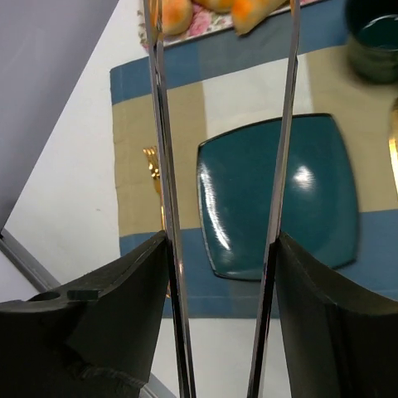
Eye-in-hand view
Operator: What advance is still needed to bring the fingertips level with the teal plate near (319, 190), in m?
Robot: Roughly 0.157 meters ahead of the tips.
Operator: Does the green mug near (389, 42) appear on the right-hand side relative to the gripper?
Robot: yes
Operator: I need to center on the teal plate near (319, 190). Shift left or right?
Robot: My answer: right.
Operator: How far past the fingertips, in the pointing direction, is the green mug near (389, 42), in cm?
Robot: Around 27.9 centimeters forward.
